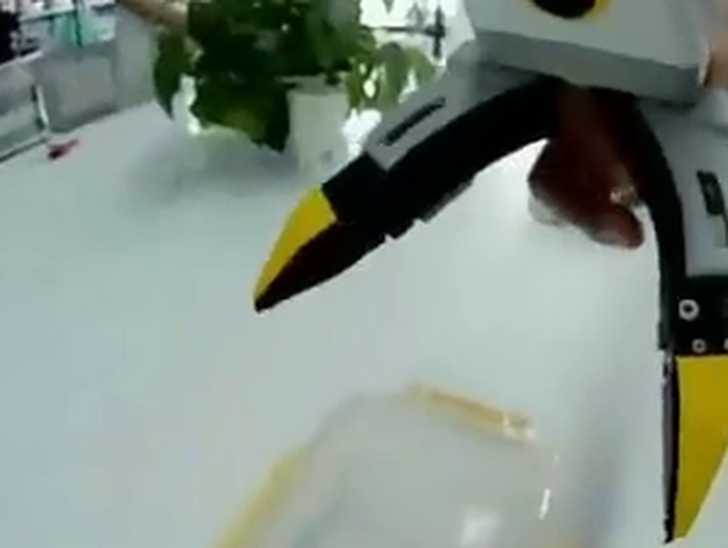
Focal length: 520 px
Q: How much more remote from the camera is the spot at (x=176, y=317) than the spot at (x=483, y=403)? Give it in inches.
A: 2.9 inches
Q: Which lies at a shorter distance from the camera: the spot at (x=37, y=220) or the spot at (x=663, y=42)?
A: the spot at (x=663, y=42)
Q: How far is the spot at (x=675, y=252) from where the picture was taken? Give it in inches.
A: 5.0 inches
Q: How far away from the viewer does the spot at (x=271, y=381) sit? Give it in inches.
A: 13.4 inches
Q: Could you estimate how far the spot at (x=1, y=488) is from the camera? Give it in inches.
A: 9.6 inches
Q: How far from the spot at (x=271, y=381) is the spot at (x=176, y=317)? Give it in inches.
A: 4.5 inches
